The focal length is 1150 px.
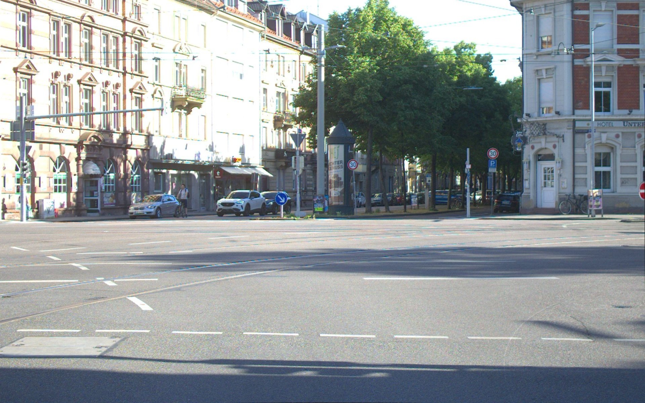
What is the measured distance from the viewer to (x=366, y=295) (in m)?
14.7

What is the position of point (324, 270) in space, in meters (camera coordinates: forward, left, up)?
(18.34, -0.07, -1.16)

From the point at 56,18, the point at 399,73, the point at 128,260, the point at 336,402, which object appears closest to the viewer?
the point at 336,402

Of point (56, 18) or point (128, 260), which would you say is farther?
point (56, 18)

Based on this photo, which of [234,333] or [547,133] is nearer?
[234,333]

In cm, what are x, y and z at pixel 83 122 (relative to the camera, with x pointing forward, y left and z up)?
(6719, 1384, 434)

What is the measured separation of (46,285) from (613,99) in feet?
171

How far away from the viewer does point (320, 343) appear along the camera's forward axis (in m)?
10.4

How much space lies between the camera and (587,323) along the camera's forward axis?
12.2 metres

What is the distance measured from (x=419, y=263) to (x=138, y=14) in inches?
2232

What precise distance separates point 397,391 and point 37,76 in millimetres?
56770

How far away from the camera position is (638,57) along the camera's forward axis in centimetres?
5744

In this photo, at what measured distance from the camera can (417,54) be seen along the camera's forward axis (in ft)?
231

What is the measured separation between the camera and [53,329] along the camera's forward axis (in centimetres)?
1091

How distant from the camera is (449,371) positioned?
29.8 ft

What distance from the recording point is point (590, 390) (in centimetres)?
840

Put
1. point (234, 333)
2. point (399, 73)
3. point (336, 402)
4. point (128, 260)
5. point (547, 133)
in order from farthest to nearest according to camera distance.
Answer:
point (399, 73)
point (547, 133)
point (128, 260)
point (234, 333)
point (336, 402)

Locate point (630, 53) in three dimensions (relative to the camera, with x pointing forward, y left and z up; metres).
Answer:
(57.37, -15.46, 7.11)

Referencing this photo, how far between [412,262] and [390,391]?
1174 cm

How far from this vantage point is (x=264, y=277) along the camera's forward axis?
16.9m

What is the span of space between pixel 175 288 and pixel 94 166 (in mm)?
54395

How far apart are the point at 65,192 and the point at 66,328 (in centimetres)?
5581

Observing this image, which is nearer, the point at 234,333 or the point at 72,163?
the point at 234,333
